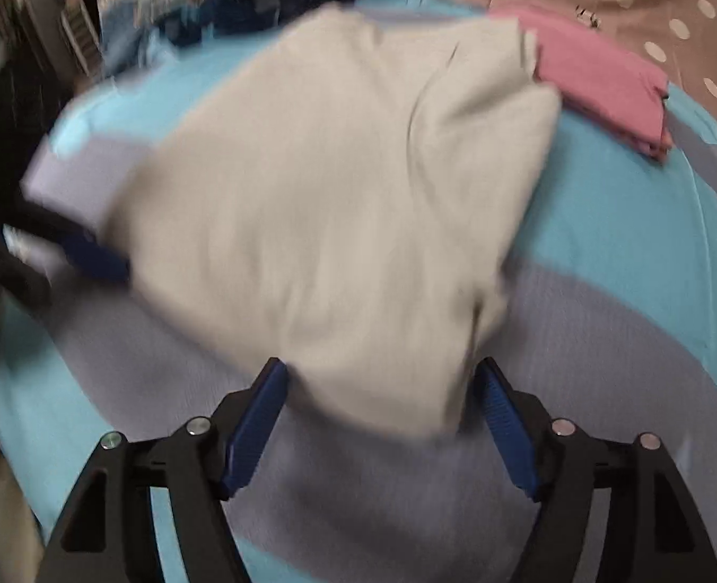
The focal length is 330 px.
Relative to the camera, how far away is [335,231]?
13.8 centimetres

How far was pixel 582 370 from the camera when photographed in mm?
114

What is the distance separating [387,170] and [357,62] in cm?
11.8

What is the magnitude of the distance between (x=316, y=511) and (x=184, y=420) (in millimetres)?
65

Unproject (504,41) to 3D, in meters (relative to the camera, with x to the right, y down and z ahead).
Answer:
(0.109, -0.193, 0.178)

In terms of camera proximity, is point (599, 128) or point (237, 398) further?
point (599, 128)

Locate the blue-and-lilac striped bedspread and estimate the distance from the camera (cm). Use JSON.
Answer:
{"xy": [645, 270], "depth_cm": 13.1}

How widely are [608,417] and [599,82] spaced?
254 mm

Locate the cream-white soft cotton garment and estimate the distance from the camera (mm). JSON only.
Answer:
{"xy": [326, 196], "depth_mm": 147}

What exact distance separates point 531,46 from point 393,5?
0.230 metres

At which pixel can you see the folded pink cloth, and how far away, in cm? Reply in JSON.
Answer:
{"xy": [608, 95], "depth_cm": 16.8}

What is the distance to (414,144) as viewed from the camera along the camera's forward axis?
0.149 m

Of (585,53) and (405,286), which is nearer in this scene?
(405,286)

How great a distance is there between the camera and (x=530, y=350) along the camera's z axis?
12.0 centimetres

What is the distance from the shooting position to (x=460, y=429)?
4.35 inches

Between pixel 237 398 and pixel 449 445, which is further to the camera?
pixel 449 445

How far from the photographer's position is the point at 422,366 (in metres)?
0.104

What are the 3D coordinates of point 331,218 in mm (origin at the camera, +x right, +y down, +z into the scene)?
(-12, -32, 141)

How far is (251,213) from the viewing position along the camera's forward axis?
0.488ft

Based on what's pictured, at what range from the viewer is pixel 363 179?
0.148 metres
